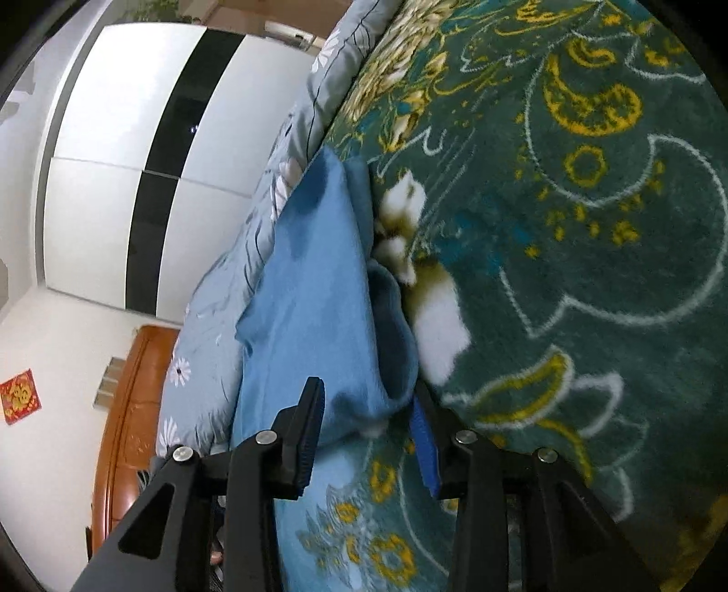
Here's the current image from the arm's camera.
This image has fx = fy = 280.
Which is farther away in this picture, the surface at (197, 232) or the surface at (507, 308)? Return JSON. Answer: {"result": "surface at (197, 232)"}
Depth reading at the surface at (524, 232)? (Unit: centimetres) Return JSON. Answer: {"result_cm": 8.4}
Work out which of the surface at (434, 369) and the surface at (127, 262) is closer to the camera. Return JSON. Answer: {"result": "surface at (434, 369)"}
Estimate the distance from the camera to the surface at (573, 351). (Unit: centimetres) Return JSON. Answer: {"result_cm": 6.3}
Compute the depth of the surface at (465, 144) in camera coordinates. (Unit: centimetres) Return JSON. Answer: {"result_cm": 11.5}
